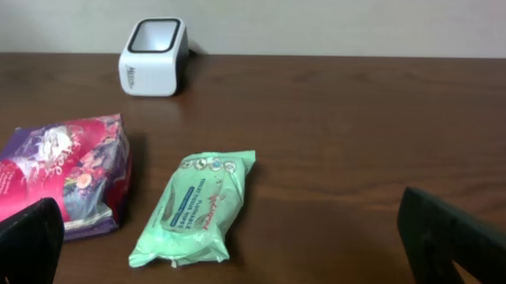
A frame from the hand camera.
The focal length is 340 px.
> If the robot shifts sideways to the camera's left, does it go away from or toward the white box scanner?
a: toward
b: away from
a
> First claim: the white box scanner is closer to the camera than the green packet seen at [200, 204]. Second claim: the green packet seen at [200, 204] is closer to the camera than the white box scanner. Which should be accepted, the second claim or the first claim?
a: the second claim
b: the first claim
a
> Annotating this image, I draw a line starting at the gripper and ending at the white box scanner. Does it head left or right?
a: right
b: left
b
